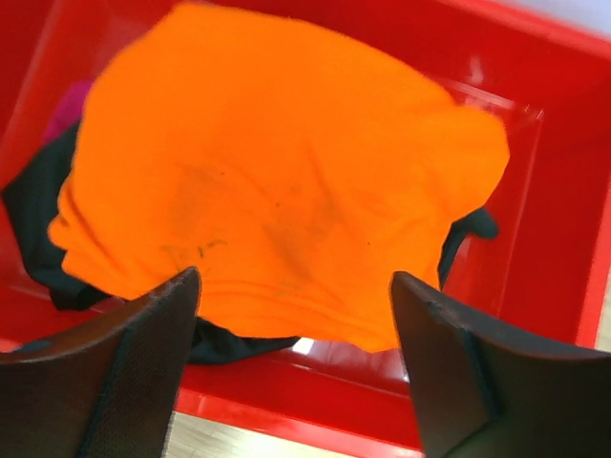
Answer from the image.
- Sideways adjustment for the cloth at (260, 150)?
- 2.1cm to the left
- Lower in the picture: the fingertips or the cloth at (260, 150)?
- the fingertips
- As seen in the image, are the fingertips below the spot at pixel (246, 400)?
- no
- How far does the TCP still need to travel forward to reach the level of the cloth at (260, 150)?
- approx. 8.3cm
